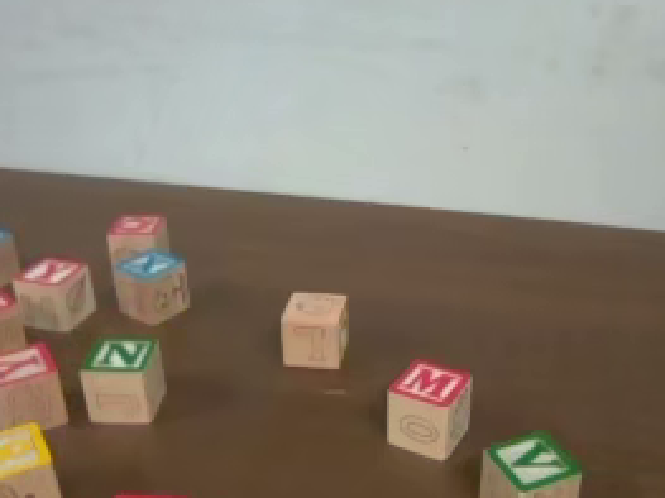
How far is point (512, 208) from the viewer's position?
619 mm

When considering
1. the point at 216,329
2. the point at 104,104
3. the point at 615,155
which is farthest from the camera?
the point at 104,104

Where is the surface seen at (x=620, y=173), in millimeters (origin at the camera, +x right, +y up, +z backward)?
(211, 55, -583)

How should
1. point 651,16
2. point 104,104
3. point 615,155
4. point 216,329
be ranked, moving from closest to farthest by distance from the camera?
point 216,329
point 651,16
point 615,155
point 104,104

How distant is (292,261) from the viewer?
22.03 inches

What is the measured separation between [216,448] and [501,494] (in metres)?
0.138

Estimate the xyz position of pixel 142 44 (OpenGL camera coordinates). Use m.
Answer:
(-0.140, 0.153, -0.647)

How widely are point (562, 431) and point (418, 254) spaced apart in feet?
0.675

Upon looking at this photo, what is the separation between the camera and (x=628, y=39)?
0.543 m

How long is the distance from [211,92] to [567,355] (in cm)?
34.9

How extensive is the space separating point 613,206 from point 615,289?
0.337 ft

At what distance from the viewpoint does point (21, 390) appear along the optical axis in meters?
0.391

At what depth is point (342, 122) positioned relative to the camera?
628mm

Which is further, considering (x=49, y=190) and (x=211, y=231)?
(x=49, y=190)

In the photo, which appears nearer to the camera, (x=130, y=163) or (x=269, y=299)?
(x=269, y=299)

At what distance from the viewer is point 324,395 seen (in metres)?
0.421

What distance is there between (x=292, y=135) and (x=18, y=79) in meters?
0.227

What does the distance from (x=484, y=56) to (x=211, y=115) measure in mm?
217

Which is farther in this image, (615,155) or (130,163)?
(130,163)

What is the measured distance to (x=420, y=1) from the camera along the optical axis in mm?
574

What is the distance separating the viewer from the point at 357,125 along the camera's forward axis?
626mm

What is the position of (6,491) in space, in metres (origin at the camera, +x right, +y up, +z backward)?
(-0.127, -0.096, -0.332)

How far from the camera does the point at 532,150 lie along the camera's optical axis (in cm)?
59.5
